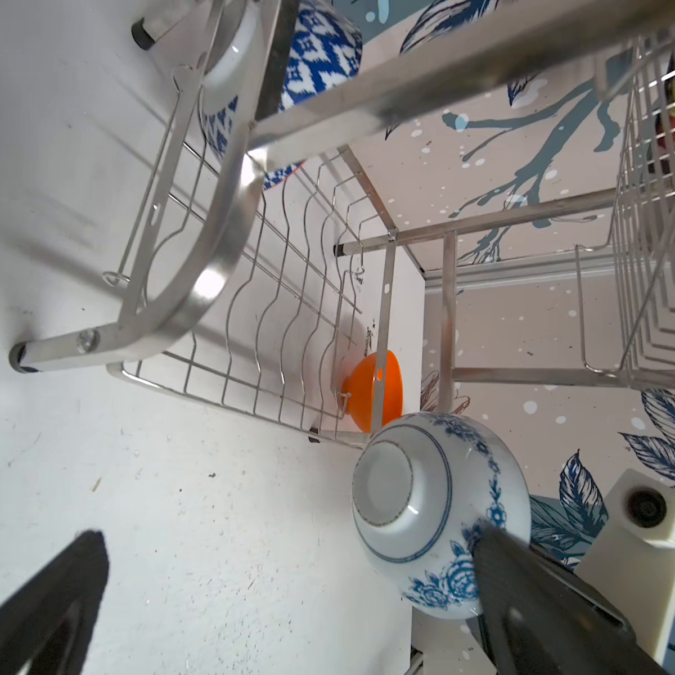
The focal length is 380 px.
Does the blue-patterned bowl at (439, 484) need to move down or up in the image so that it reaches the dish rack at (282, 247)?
up
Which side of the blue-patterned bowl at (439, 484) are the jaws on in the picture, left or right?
left
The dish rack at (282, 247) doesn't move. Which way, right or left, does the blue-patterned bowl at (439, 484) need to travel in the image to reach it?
left
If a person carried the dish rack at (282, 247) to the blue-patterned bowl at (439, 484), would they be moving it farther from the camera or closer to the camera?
closer
